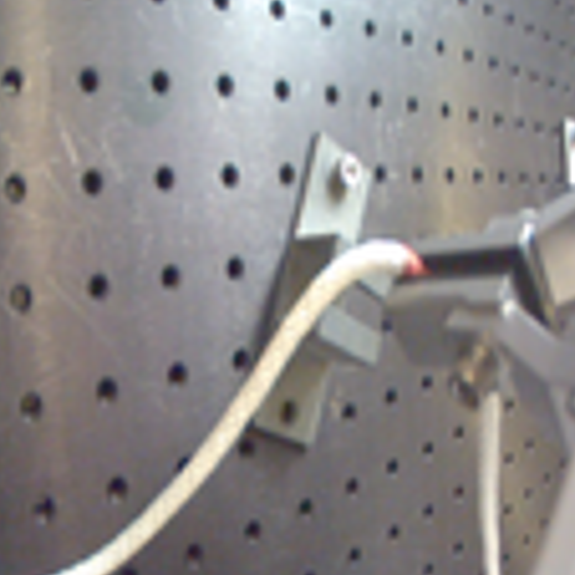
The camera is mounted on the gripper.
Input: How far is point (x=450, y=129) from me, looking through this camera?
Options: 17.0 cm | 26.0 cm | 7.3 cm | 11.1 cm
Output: 26.0 cm
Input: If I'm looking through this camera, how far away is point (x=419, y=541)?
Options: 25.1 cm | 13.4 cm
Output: 25.1 cm
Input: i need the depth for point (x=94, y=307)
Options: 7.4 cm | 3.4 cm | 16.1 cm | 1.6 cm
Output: 16.1 cm
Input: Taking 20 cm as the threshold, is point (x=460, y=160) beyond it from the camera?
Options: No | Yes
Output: Yes
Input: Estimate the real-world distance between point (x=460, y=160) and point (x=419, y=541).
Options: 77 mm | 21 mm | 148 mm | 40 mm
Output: 148 mm
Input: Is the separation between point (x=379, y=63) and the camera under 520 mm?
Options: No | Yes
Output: Yes
